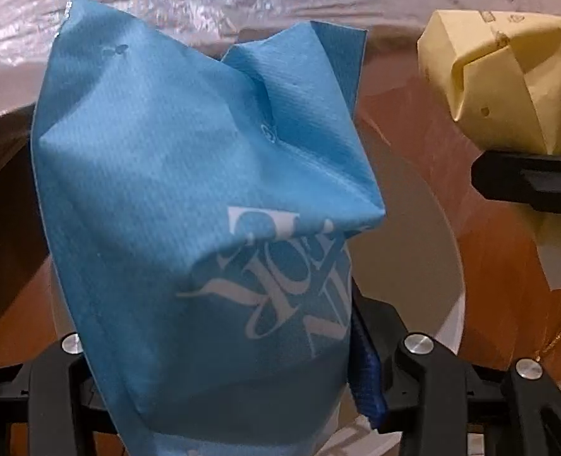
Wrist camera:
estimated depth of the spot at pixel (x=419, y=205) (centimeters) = 28.7
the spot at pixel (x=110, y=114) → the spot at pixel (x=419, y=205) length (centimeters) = 26.7
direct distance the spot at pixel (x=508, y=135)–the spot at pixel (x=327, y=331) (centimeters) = 9.0
